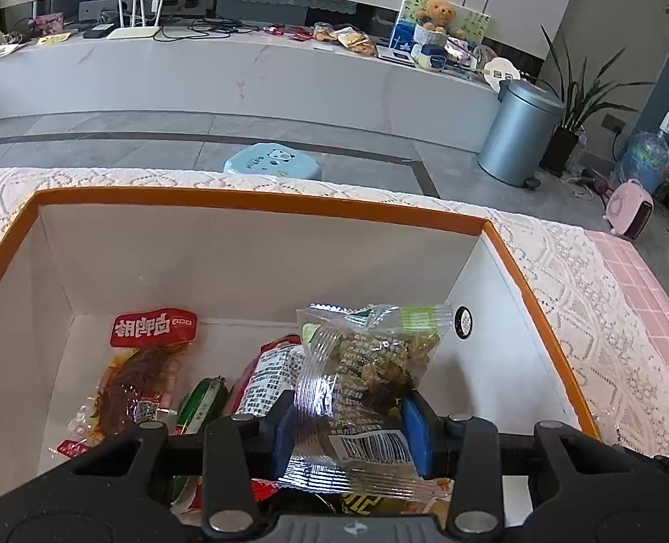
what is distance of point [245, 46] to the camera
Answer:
Roughly 1.32 m from the viewpoint.
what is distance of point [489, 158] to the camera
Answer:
Roughly 1.56 m from the viewpoint.
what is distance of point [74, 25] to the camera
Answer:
Roughly 1.30 m from the viewpoint.
